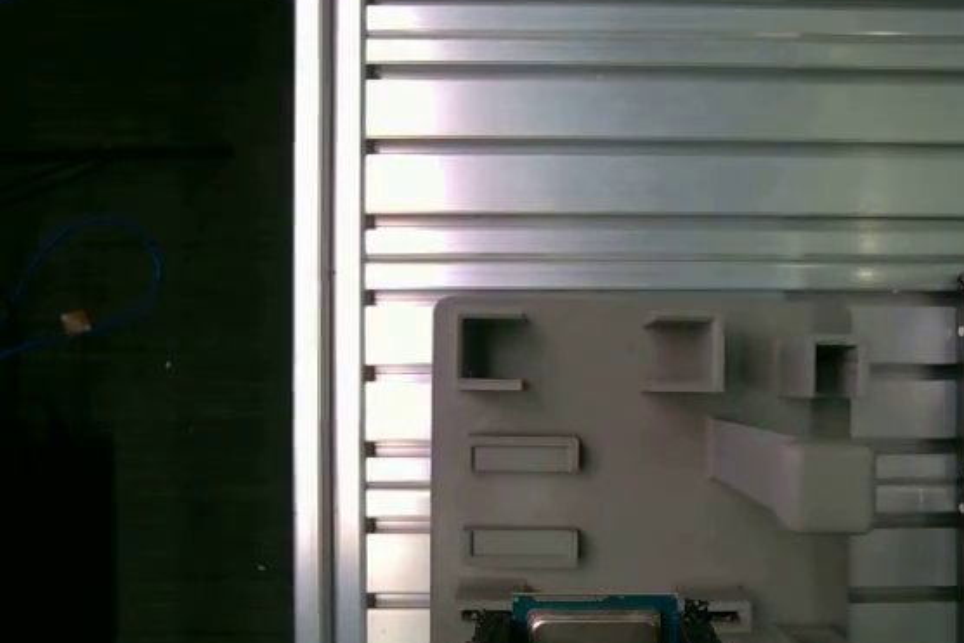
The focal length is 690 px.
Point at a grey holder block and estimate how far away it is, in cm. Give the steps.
Location: (815, 484)
Edge pixels: (781, 522), (796, 438)
Apparent span = √((796 − 781)² + (522 − 438)²) = 85 px
Physical span ≈ 2.8 cm
Depth = focal length × physical span ÷ apparent span = 690 × 2.8 ÷ 85 = 22.7 cm
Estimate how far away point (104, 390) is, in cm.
120.1
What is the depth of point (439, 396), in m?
0.354
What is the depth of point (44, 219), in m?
1.200
